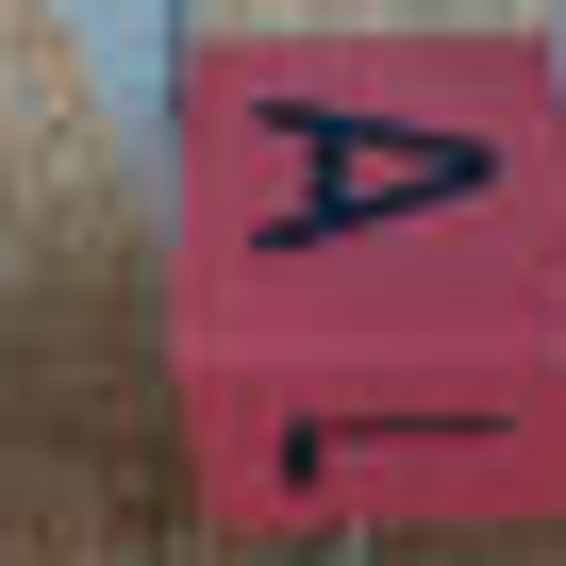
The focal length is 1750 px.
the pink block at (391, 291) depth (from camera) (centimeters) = 15.4
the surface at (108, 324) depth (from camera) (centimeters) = 18.9
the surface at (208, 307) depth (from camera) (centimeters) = 15.5
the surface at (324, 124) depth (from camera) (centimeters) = 16.3
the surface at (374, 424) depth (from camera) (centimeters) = 16.3
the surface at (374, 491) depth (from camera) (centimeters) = 17.5
